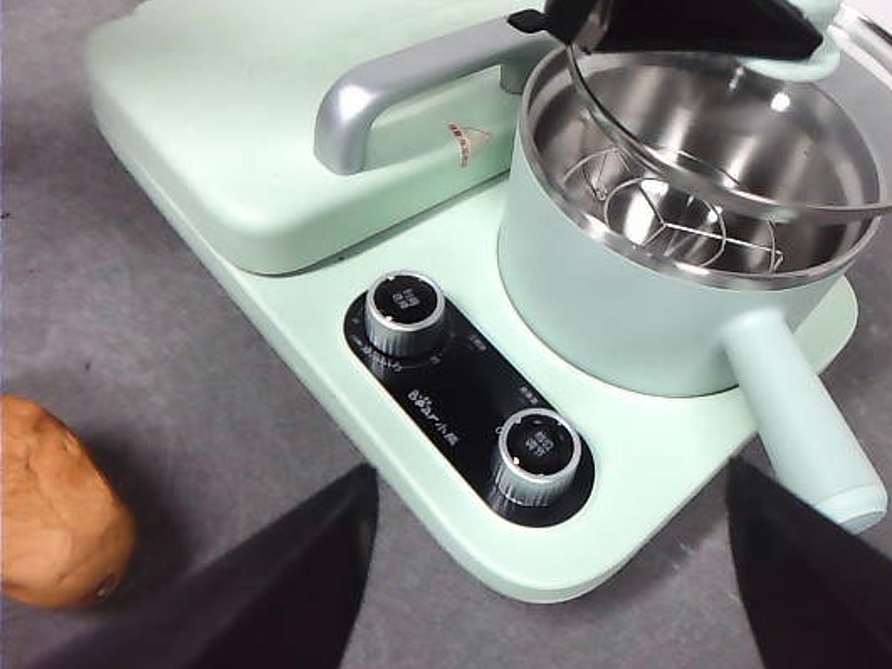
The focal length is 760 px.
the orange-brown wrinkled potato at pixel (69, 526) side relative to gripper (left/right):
left
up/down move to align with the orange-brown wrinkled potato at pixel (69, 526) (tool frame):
down by 4 in
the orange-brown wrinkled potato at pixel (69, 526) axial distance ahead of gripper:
5 in
